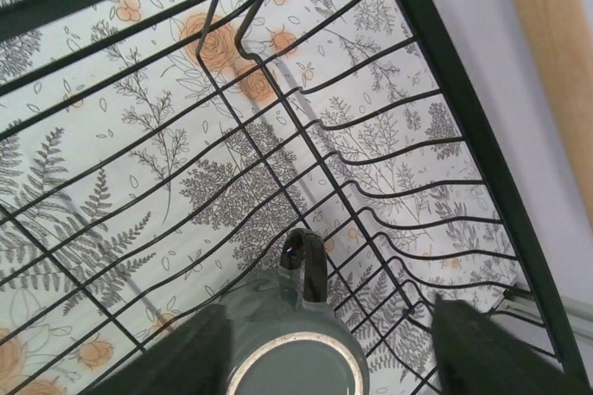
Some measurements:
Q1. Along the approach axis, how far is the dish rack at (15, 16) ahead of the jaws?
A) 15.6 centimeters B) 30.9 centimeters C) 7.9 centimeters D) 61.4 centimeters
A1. A

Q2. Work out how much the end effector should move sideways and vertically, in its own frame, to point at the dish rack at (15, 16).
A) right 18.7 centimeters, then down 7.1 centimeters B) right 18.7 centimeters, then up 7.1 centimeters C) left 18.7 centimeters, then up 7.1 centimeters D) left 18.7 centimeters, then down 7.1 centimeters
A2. C

